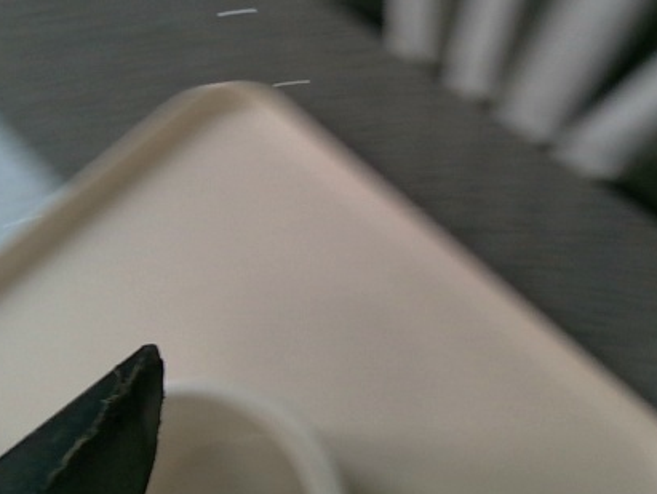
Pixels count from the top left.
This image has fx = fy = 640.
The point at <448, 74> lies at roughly 0.336 m from the camera.
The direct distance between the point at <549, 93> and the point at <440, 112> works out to 0.058 m.
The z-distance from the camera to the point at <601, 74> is 0.292 m.
